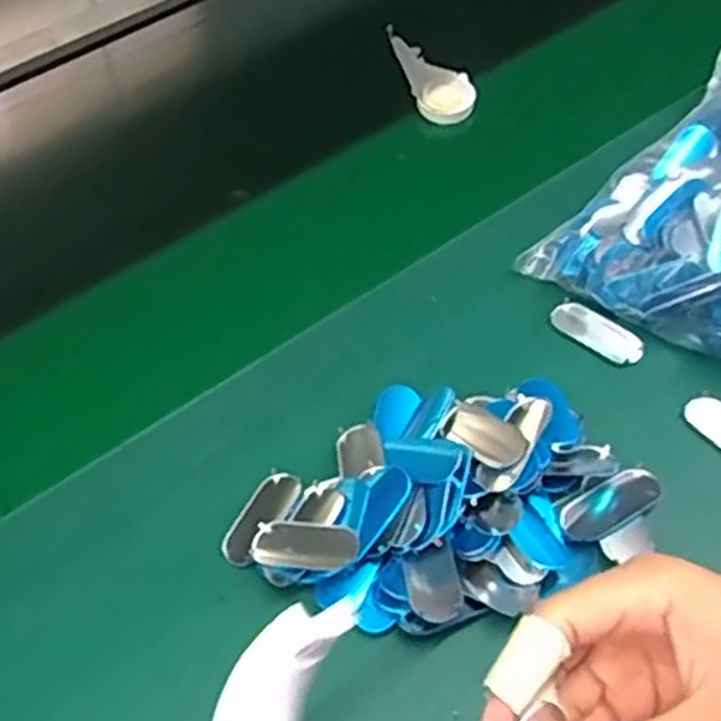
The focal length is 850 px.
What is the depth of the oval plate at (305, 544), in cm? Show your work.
Edge pixels: (253, 541), (359, 551)
Physical span ≈ 5.4 cm
Span in the image = √((359 − 253)² + (551 − 541)²) = 106 px
Distance from the camera = focal length × physical span / span in the image = 850 × 5.4 / 106 = 43.3 cm
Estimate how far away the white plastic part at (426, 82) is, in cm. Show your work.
Edge pixels: (388, 42), (477, 97)
Physical span ≈ 8.5 cm
Span in the image = √((477 − 388)² + (97 − 42)²) = 105 px
Distance from the camera = focal length × physical span / span in the image = 850 × 8.5 / 105 = 68.8 cm
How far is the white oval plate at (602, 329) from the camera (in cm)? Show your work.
Edge pixels: (554, 308), (641, 359)
Physical span ≈ 6.2 cm
Span in the image = √((641 − 554)² + (359 − 308)²) = 101 px
Distance from the camera = focal length × physical span / span in the image = 850 × 6.2 / 101 = 52.2 cm
